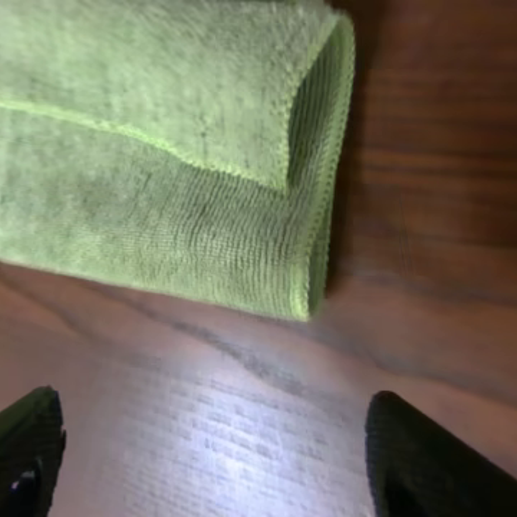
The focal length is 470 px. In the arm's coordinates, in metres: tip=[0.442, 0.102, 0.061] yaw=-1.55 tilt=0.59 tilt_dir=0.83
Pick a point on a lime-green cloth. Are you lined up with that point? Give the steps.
Lime-green cloth: pixel (95, 138)
Spot straight below the gripper: (301, 353)
Offset right in the picture ≈ -0.079 m
Offset up in the picture ≈ 0.078 m
Picture right, in the arm's axes = (cos(yaw), sin(yaw)) = (cos(-1.55), sin(-1.55)) = (0.021, -1.000)
Picture up, in the arm's axes = (-sin(yaw), cos(yaw)) = (1.000, 0.021)
Move = offset right · picture right + offset up · picture up = -0.079 · (0.021, -1.000) + 0.078 · (1.000, 0.021) = (0.076, 0.081) m
Target = tip + move = (0.442, 0.102) + (0.076, 0.081) = (0.518, 0.183) m
Length of the move = √(0.076² + 0.081²) = 0.111 m
Lined up (within 0.02 m)? 0.111 ≥ 0.02, so no
